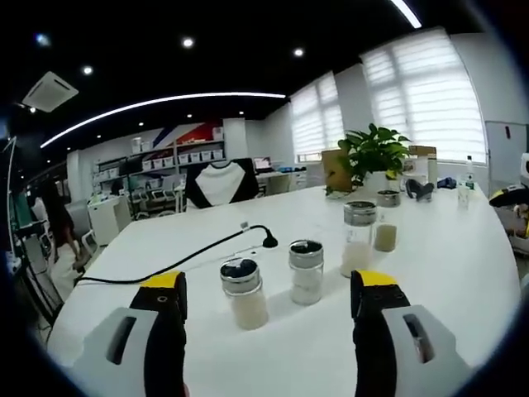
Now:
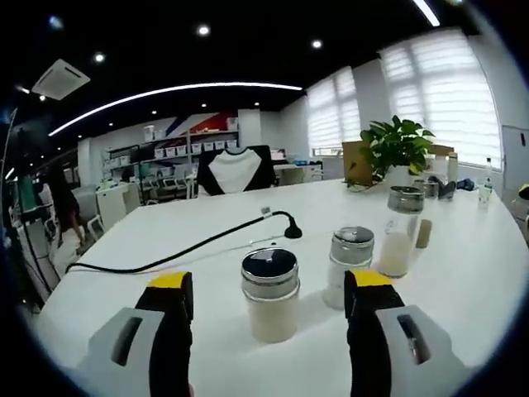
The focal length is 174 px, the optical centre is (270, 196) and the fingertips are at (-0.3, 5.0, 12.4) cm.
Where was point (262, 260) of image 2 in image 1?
[233, 267]
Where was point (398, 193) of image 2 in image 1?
[351, 210]
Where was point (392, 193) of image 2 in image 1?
[346, 209]
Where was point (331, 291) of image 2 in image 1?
[294, 290]
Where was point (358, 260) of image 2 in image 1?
[309, 265]
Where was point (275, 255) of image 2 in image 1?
[242, 263]
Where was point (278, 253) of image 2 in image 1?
[245, 262]
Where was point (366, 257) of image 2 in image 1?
[317, 263]
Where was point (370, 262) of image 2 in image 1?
[322, 266]
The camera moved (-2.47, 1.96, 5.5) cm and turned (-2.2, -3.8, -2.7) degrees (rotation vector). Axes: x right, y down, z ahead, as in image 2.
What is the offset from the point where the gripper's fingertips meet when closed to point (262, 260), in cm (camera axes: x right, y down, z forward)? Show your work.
Match in image 1: (233, 267)
Lens distortion: too large to triangulate
Estimated depth: about 12.4 cm
Right of the camera: about -0.6 cm
Down from the camera: about 4.8 cm
Offset = (right, down, depth) - fingertips = (-0.6, 4.8, 12.4) - (-0.3, 5.0, 12.4) = (-0.3, -0.2, 0.0) cm
Between the fingers? yes
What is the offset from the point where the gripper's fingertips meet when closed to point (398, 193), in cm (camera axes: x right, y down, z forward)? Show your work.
Match in image 1: (351, 210)
Lens distortion: too large to triangulate
Estimated depth: about 16.8 cm
Right of the camera: about 15.6 cm
Down from the camera: about -0.3 cm
Offset = (right, down, depth) - fingertips = (15.6, -0.3, 16.8) - (-0.3, 5.0, 12.4) = (15.9, -5.3, 4.4) cm
Between the fingers? no
